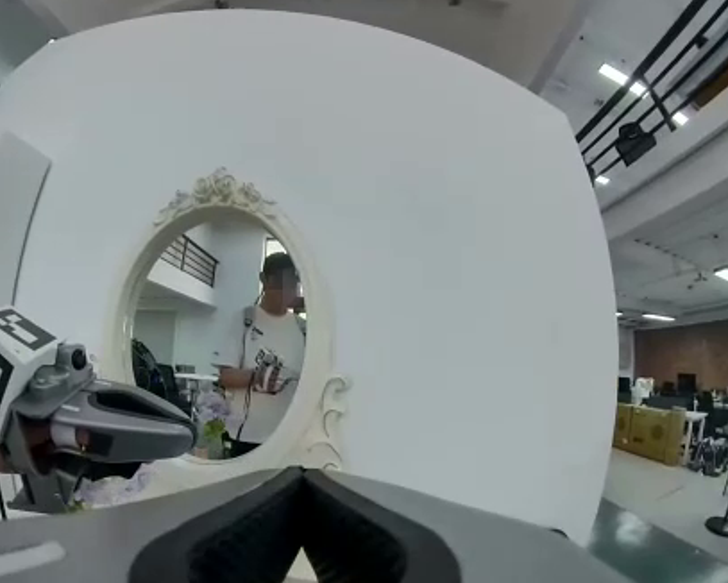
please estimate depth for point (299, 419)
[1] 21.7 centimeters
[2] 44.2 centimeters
[2]
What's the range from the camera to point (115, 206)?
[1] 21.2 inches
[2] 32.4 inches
[1]
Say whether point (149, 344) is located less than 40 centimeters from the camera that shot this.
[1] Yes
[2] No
[2]
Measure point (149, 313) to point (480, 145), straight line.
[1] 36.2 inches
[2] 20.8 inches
[1]
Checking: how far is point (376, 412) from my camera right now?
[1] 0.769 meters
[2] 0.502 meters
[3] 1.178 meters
[2]
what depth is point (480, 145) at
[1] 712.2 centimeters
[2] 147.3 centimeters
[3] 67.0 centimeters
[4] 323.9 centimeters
[3]
